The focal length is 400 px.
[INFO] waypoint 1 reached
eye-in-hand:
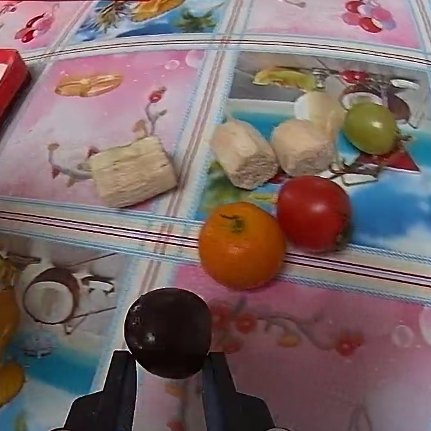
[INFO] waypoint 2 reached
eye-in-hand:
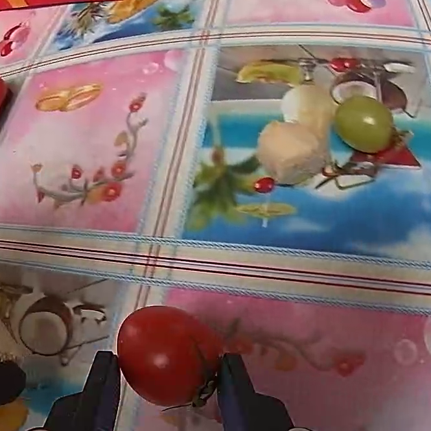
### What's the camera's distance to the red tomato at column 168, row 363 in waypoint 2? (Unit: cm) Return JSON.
{"result_cm": 11.0}

